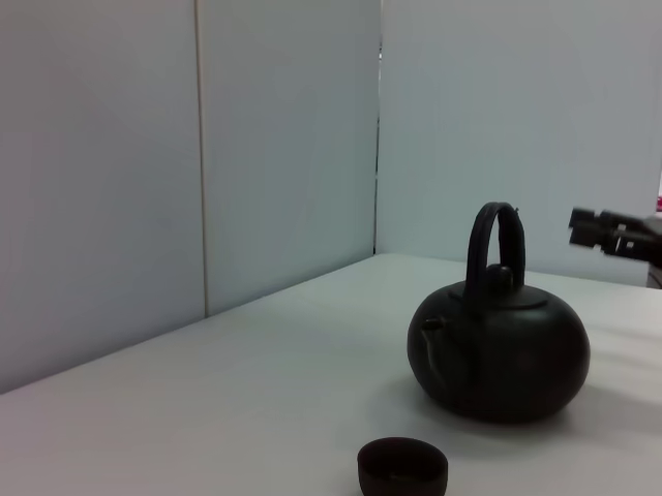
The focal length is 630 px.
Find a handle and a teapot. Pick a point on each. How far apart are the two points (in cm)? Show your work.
Handle: pixel (511, 231), depth ≈ 49.7 cm
Teapot: pixel (500, 350), depth ≈ 43.1 cm
Gap in the image plane ≈ 8.8 cm
Depth gap = 49.7 - 43.1 = 6.6 cm
Distance = √(gap in the image plane² + depth gap²) = √(8.8² + 6.6²) = 11.0 cm
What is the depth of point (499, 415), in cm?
44.9
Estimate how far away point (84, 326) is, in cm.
58.1
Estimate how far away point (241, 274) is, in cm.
75.7
